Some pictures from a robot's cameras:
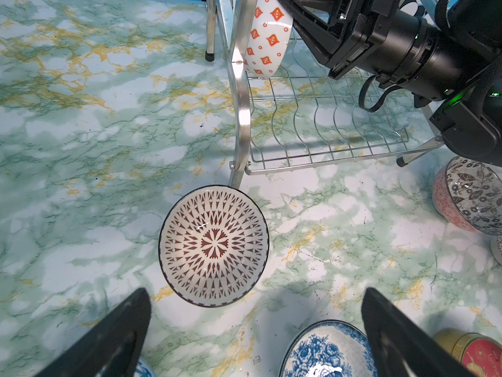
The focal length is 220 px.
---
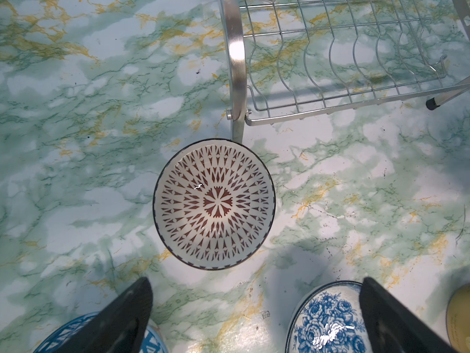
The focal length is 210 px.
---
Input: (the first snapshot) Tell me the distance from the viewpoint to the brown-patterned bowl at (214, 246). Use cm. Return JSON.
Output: {"value_cm": 27.5}
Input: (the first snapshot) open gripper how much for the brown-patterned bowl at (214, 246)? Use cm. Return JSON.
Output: {"value_cm": 11.6}
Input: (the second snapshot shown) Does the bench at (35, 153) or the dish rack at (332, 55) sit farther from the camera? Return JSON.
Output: {"value": "dish rack"}
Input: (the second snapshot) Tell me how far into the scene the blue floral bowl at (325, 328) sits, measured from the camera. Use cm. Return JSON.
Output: {"value_cm": 24.0}
